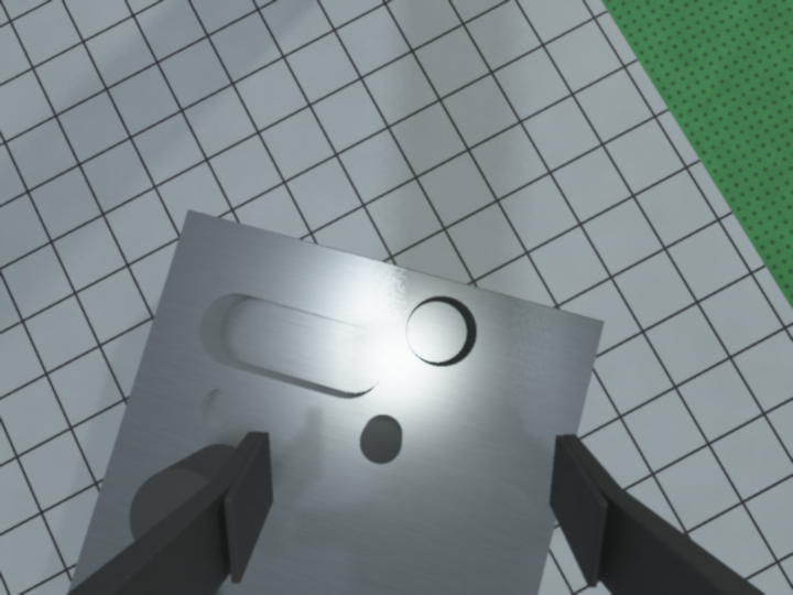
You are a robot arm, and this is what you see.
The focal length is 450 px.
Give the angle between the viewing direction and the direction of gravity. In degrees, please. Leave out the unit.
5
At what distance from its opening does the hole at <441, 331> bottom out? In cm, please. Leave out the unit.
4
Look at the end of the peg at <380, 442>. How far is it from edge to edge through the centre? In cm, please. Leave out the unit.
2
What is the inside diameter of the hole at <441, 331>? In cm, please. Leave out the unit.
3
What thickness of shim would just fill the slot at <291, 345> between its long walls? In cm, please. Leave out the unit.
4
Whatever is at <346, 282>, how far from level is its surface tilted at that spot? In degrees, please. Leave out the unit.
0
